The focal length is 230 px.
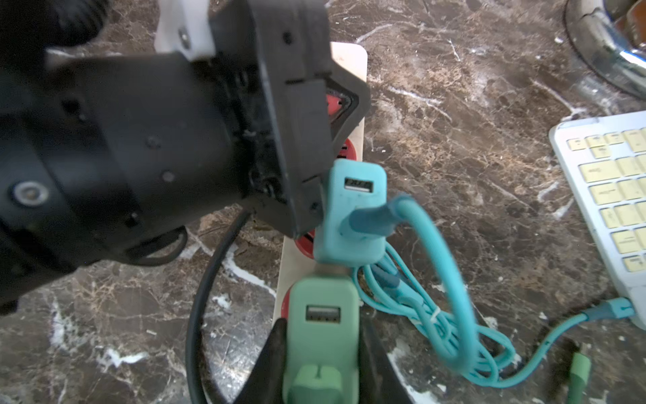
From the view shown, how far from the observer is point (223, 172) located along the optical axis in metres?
0.076

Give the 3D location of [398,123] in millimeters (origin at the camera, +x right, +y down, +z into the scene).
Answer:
(65, -62, 192)

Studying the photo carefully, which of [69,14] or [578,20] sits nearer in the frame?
[69,14]

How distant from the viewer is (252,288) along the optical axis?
157 millimetres

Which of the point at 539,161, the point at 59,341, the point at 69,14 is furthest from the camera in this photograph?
the point at 539,161

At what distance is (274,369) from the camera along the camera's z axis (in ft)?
0.226

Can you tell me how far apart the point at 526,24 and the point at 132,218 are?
13.55 inches

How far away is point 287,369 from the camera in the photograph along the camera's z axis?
7.6cm

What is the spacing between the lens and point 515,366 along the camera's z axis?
0.147 meters

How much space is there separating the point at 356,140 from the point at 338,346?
11.6 centimetres

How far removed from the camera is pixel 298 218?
0.072m

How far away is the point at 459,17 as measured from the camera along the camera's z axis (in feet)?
0.734

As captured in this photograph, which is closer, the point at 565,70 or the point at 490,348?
the point at 490,348

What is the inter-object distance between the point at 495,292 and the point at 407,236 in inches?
2.71

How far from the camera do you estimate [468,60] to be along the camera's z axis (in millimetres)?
210

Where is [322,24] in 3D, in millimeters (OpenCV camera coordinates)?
(0, -48, 66)

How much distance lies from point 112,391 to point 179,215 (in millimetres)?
154

